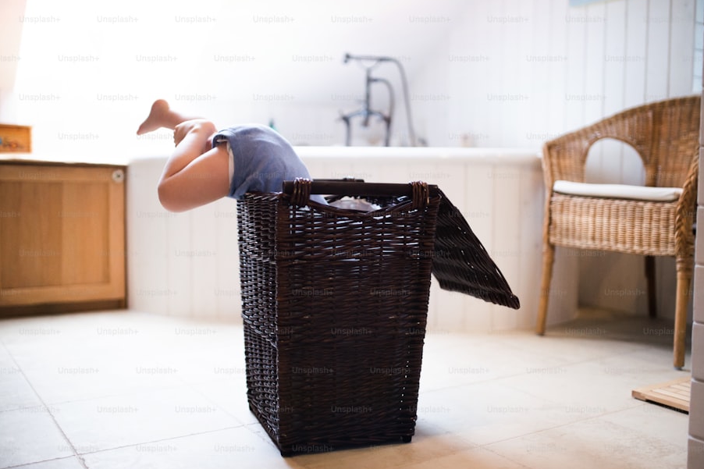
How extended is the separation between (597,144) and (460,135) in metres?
0.95

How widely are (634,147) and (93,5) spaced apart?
2.70m

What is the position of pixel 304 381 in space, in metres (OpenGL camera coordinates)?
(-0.10, -0.31, -1.40)

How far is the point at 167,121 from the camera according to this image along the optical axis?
6.03ft

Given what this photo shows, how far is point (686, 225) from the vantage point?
6.84 feet

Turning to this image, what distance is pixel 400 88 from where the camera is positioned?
14.1ft

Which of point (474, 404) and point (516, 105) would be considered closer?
point (474, 404)

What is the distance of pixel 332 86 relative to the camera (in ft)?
13.3

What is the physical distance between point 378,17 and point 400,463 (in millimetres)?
2959

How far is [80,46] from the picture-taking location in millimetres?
3439

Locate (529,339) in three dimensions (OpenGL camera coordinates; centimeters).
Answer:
(67, -40, -250)

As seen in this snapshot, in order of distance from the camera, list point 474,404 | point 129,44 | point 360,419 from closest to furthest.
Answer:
point 360,419, point 474,404, point 129,44

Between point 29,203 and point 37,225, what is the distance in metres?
0.10

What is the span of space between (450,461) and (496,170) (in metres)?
1.49

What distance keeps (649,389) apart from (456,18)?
8.90ft

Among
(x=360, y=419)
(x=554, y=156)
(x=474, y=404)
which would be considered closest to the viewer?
(x=360, y=419)

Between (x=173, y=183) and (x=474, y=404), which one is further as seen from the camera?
(x=474, y=404)

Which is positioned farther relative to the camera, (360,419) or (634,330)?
(634,330)

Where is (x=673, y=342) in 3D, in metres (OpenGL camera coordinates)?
(1.22, -0.41, -2.51)

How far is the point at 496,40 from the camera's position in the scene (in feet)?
12.1

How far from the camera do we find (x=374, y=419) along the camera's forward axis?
148 centimetres

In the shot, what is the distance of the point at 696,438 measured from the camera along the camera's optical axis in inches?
46.7

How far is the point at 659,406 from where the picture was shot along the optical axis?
5.81ft
